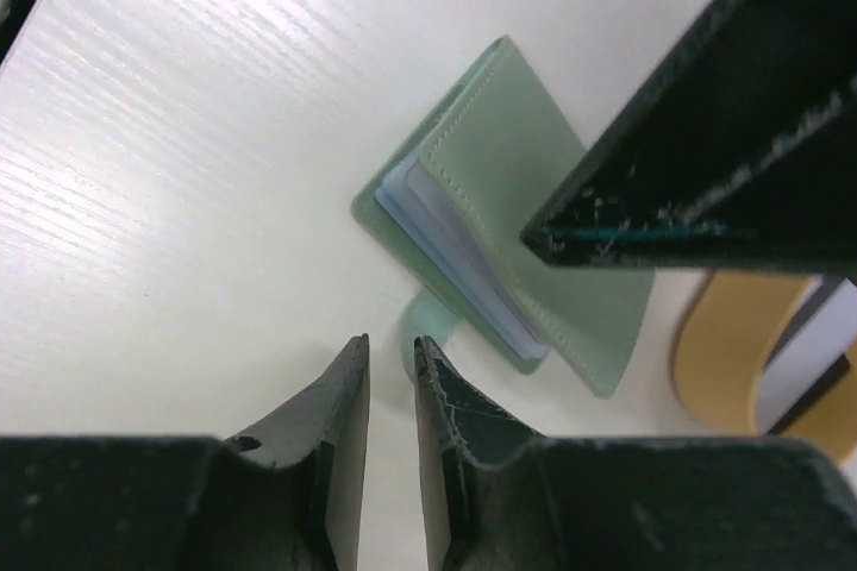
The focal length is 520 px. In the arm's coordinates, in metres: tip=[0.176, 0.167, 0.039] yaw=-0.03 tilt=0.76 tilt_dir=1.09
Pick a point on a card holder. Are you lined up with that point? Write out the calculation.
Card holder: at (494, 143)
Going straight down, the gripper lands at: (353, 315)
Offset right in the picture ≈ 0.035 m
Offset up in the picture ≈ 0.058 m
Picture right, in the arm's axes = (cos(yaw), sin(yaw)) = (cos(-0.03), sin(-0.03)) = (1.000, -0.030)
Picture up, in the arm's axes = (-sin(yaw), cos(yaw)) = (0.030, 1.000)
Move = offset right · picture right + offset up · picture up = 0.035 · (1.000, -0.030) + 0.058 · (0.030, 1.000) = (0.037, 0.057) m
New position = tip + move = (0.176, 0.167) + (0.037, 0.057) = (0.213, 0.224) m
Distance to move = √(0.037² + 0.057²) = 0.068 m
Lined up (within 0.02 m)? 0.068 ≥ 0.02, so no
